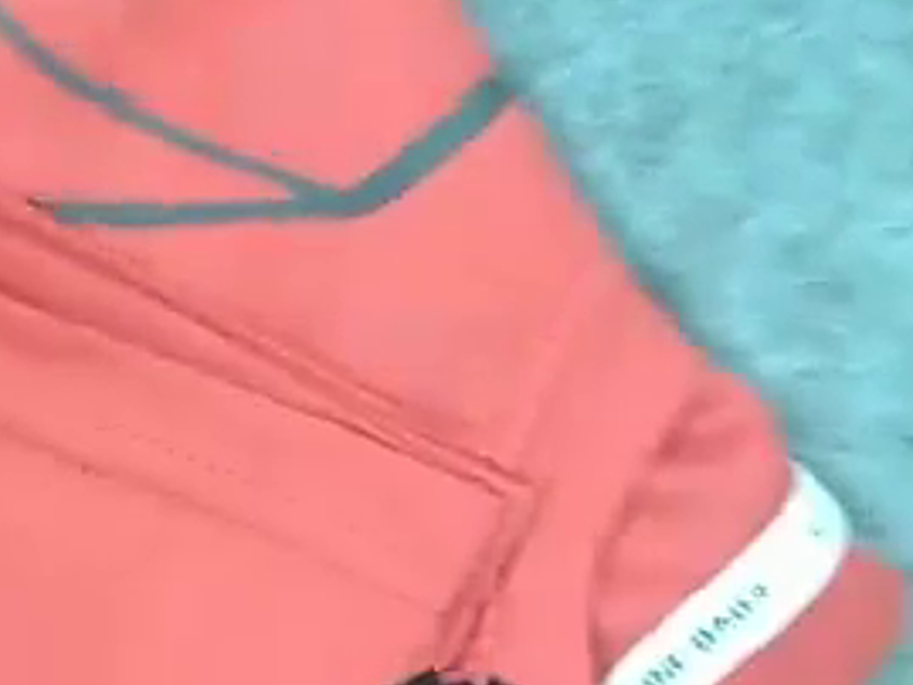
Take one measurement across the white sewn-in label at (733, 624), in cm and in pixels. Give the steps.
True size: about 1.2 cm
Edge pixels: (697, 592), (760, 649)
Size in the image = sqrt((760 - 697)^2 + (649 - 592)^2) = 85 px
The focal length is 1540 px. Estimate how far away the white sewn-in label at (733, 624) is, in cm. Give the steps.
Depth = focal length * true size / size in the image = 1540 * 1.2 / 85 = 21.7 cm
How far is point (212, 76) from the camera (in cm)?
19.3
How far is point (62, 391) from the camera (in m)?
0.19
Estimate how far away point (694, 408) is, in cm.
20.5
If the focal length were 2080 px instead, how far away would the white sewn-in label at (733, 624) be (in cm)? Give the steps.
Depth = focal length * true size / size in the image = 2080 * 1.2 / 85 = 29.4 cm
